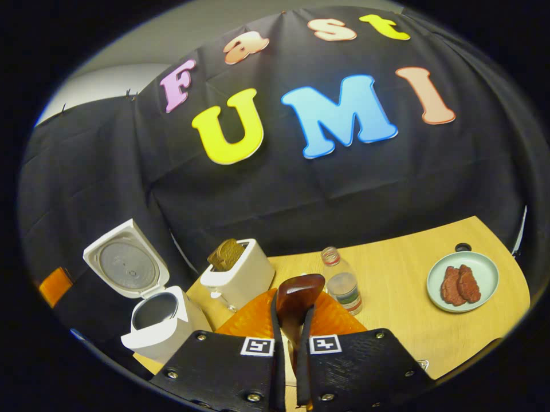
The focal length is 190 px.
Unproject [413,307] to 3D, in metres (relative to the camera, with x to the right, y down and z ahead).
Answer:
(0.303, 0.260, 0.266)

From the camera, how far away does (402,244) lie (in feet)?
1.575

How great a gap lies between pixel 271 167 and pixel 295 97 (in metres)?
0.332

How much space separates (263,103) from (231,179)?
387 mm

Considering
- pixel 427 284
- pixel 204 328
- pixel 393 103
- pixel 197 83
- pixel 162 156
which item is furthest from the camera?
pixel 162 156

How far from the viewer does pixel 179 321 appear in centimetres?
27.6

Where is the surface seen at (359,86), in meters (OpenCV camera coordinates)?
(0.296, -0.505, 0.490)

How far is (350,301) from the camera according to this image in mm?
312

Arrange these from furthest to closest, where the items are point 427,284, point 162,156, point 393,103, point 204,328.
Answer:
point 162,156
point 393,103
point 204,328
point 427,284

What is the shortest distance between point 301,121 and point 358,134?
0.704ft

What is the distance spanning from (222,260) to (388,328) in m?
0.464

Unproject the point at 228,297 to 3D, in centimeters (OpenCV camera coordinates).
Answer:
(-13.1, 28.1, 43.7)

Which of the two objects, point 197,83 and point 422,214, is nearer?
point 422,214

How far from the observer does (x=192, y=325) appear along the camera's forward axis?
31.1cm

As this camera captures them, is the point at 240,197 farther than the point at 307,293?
Yes

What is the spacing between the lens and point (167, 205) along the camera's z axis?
0.922 m

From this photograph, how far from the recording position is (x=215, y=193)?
82.8cm

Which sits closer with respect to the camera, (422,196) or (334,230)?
(422,196)

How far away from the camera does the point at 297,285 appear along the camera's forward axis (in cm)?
9.7

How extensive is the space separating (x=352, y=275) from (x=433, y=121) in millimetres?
671

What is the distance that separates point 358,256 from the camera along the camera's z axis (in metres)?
0.531

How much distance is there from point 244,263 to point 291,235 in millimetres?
333

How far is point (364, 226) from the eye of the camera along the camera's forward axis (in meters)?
0.655
